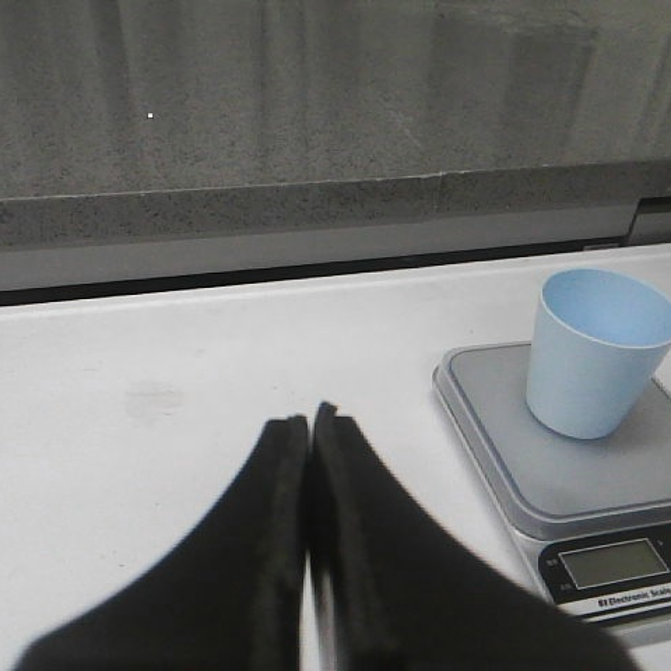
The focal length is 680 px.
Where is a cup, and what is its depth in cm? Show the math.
Location: (607, 327)
Edge pixels: (587, 438), (616, 273)
Span in pixels = √((616 − 587)² + (438 − 273)²) = 168 px
Actual span ≈ 10.0 cm
Distance = focal length × actual span ÷ span in pixels = 680 × 10.0 ÷ 168 = 40.5 cm
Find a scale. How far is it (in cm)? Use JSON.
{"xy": [629, 523], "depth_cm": 38.6}
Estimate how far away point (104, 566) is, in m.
0.377
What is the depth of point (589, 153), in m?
0.618
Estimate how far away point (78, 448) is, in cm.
44.5
